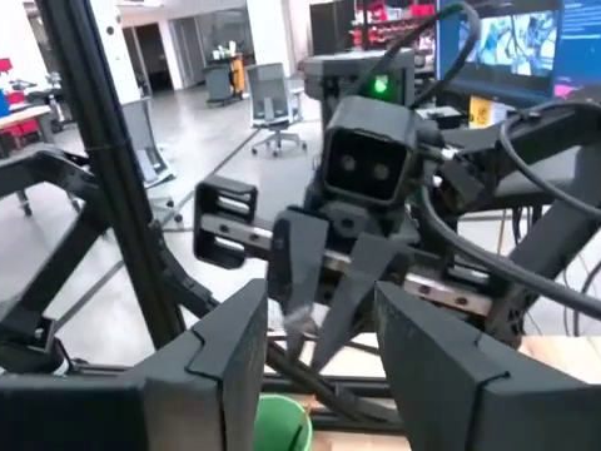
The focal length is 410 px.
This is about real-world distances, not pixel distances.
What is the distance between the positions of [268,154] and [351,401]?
13.060ft

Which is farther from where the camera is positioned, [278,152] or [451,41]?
[278,152]

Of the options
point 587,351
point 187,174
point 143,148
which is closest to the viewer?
point 587,351

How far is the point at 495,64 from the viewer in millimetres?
873

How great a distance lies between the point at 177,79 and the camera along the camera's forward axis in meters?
5.490

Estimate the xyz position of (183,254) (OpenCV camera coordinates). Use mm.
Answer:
(-821, 206, 2815)

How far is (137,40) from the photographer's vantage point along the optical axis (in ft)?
17.520

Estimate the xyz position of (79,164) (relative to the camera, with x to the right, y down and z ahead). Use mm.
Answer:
(-277, -76, 497)

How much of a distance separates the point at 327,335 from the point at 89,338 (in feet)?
7.406

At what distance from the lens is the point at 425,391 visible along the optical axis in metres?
0.076

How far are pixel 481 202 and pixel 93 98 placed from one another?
1.128ft

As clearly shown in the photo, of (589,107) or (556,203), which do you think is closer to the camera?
(589,107)

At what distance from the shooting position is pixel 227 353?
0.215ft

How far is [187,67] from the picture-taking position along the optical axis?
5.557 meters

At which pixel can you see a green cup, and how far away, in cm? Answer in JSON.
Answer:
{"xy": [284, 424], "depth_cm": 40.8}

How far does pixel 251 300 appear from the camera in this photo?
9.1 centimetres

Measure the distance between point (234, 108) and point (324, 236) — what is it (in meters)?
5.867

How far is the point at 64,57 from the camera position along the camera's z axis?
1.115 ft
